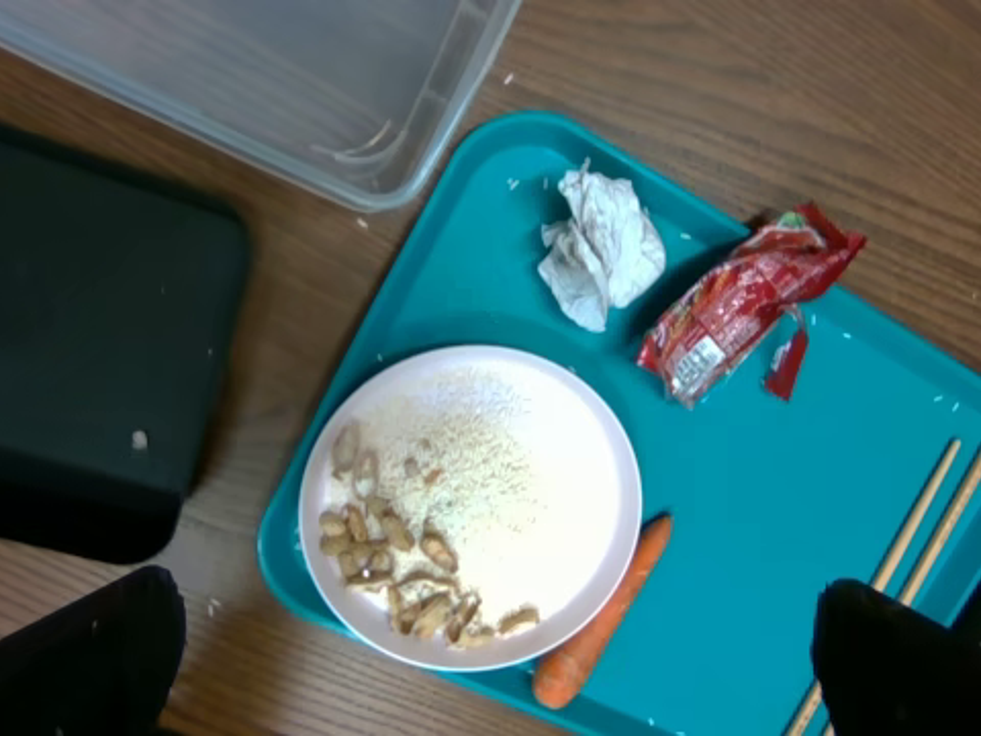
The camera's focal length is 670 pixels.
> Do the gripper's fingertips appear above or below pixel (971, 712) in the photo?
above
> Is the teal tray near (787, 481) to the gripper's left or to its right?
right
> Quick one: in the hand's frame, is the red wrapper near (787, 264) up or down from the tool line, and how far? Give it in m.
down by 0.033 m
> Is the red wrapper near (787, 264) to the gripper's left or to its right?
right
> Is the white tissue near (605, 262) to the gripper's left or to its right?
right
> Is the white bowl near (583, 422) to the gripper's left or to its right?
right
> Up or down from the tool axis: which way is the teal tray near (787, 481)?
down
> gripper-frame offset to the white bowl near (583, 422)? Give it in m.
right by 0.046 m, then down by 0.115 m, then forward by 0.246 m
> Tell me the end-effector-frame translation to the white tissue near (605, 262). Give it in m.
right by 0.052 m, then down by 0.025 m, then forward by 0.246 m
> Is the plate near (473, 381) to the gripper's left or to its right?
left
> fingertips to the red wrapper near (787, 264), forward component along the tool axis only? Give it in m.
0.270 m
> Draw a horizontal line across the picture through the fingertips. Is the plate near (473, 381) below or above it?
above
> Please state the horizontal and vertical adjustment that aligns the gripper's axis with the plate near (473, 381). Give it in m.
left by 0.015 m, then down by 0.091 m
